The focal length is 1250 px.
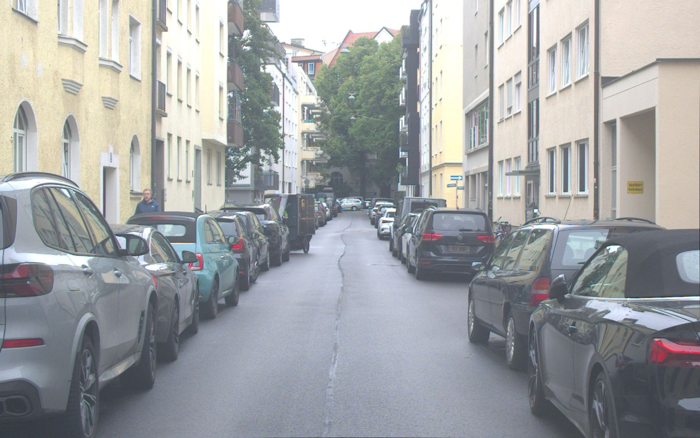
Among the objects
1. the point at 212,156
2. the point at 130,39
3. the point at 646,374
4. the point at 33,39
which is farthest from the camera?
the point at 212,156

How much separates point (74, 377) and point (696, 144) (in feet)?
56.2

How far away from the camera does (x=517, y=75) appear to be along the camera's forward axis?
146ft

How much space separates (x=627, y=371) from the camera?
609 centimetres

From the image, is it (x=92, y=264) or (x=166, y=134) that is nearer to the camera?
(x=92, y=264)

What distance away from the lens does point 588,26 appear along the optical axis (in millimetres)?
30417

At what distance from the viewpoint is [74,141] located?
26.4 meters

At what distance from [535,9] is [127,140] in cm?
1471

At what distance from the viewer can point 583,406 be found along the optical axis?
7.41 meters

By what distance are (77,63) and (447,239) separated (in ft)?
28.7

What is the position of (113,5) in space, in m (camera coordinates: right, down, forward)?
(-5.75, -5.10, 30.67)

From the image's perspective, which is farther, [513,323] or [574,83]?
[574,83]

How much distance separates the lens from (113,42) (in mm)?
30684

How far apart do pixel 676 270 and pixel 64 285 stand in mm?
3481

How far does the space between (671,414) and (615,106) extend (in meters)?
22.1

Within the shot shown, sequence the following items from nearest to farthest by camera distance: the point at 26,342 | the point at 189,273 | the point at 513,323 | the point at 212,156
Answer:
the point at 26,342
the point at 513,323
the point at 189,273
the point at 212,156

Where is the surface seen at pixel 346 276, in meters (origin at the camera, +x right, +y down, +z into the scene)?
(-0.02, 1.39, 28.04)

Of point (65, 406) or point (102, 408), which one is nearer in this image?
point (65, 406)

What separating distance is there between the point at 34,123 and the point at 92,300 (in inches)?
691

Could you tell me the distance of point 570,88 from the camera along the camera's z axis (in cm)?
3309

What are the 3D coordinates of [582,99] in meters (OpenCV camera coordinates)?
(5.87, -2.86, 31.25)

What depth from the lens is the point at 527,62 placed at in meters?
42.0

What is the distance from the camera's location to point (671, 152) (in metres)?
22.3
